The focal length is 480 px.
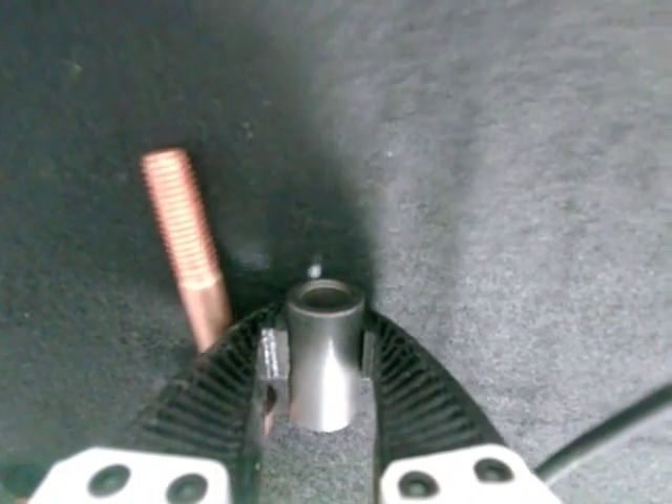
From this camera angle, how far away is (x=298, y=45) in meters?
0.110

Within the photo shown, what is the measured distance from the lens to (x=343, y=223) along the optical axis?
0.127 metres

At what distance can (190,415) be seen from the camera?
8.9 centimetres

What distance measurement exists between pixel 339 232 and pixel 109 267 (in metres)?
0.068

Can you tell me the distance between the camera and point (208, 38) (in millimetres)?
111

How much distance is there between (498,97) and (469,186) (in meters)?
0.022

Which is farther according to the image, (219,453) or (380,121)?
(380,121)

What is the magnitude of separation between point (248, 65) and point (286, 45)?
1.0 centimetres

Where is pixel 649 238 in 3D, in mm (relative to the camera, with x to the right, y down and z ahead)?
(81, -2, 122)

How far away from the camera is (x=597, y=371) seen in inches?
5.50

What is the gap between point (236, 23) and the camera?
0.358 feet

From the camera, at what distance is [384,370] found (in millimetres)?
104

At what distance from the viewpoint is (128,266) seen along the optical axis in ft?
0.456

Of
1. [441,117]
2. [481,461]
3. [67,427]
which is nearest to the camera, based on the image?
[481,461]

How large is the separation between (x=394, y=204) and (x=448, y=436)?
58 mm

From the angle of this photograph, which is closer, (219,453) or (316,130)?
(219,453)

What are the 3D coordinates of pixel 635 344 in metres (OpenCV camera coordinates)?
(0.086, 0.028, 0.135)

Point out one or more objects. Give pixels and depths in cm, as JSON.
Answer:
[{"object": "dark sleeve", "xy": [323, 368], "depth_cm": 12.0}, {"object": "black cloth", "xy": [504, 158], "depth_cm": 11.6}, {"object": "copper bolt", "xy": [187, 251], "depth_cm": 12.4}]
